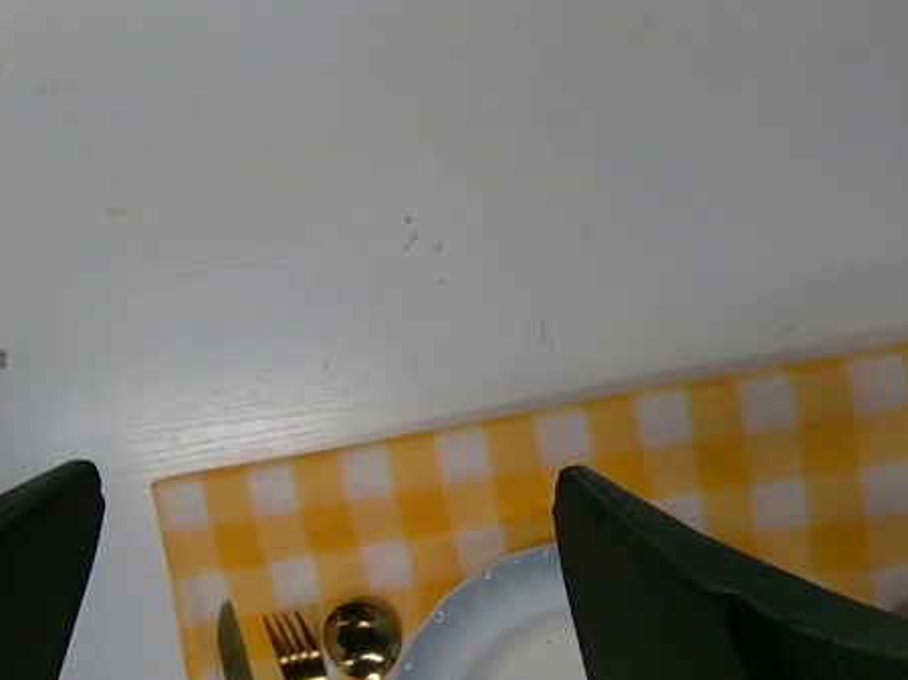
**How far must you still advance to be level with the spoon at pixel 362,632? Use a full sentence.**
The approach depth from the fingertips to the spoon at pixel 362,632 is about 8.2 centimetres.

**Sideways, where's the fork at pixel 303,668 compared to the fingertips? Use a full sentence.**
The lateral move that lines the hand up with the fork at pixel 303,668 is 2.2 centimetres to the left.

**Along the direction of approach, how far does the fork at pixel 303,668 lie ahead of the tips? Use a full sentence.**
The fork at pixel 303,668 lies ahead of the gripper tips, along the gripper axis, by 7.2 centimetres.

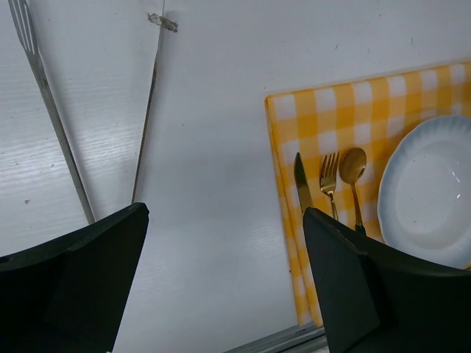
**How far must you still advance to be level with the fork at pixel 327,179? Use a full sentence.**
The approach depth from the fingertips to the fork at pixel 327,179 is about 14.4 centimetres.

**Sideways, where's the spoon at pixel 354,161 compared to the fingertips? Use a full sentence.**
The lateral move that lines the hand up with the spoon at pixel 354,161 is 15.1 centimetres to the right.

**Along the direction of approach, how far does the knife at pixel 299,176 lie ahead of the tips? Use a full sentence.**
The knife at pixel 299,176 lies ahead of the gripper tips, along the gripper axis, by 14.0 centimetres.

